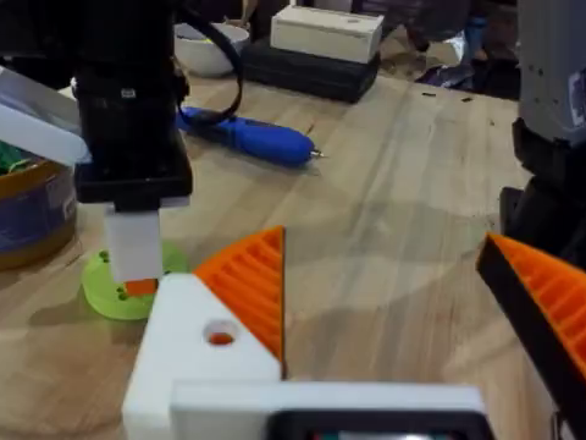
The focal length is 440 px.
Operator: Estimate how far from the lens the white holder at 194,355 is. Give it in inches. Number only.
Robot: 4.9
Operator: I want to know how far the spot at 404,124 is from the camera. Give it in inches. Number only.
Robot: 29.4
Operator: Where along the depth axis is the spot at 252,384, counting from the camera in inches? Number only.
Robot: 4.1
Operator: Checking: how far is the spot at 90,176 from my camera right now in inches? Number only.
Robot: 9.6
